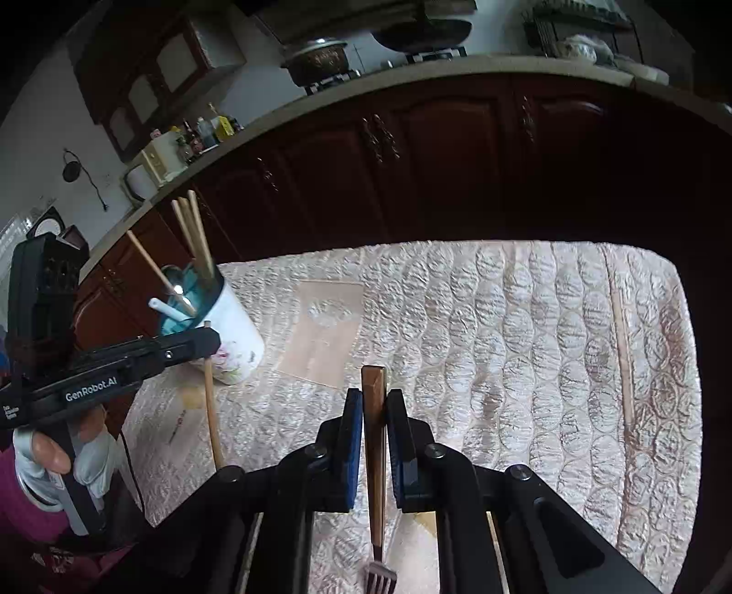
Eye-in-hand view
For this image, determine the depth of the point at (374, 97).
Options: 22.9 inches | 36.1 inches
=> 22.9 inches
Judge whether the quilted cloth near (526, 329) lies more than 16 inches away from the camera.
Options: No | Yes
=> No
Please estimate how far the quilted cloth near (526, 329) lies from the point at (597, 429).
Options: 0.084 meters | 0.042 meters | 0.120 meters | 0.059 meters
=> 0.120 meters
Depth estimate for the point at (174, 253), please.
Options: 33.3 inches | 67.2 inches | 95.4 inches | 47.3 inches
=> 47.3 inches
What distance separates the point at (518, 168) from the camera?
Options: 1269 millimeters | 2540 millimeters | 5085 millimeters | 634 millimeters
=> 634 millimeters
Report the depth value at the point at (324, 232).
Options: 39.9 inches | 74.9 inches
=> 39.9 inches
